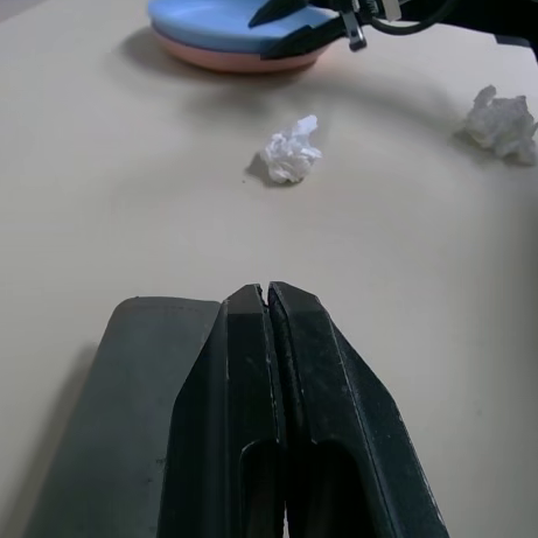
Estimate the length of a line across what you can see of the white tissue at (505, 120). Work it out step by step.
Actual span: about 4.3 cm
Edge pixels: (495, 154), (513, 98)
Span in pixels = sqrt((513 - 495)^2 + (154 - 98)^2) = 59 px
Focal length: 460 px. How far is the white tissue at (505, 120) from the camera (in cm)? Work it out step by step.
Distance from the camera = focal length * actual span / span in pixels = 460 * 4.3 / 59 = 33.5 cm
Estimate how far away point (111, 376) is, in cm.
16.7
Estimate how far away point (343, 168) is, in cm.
31.9
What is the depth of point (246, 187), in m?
0.299
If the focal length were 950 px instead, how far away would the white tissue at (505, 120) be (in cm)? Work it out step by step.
Distance from the camera = focal length * actual span / span in pixels = 950 * 4.3 / 59 = 69.2 cm
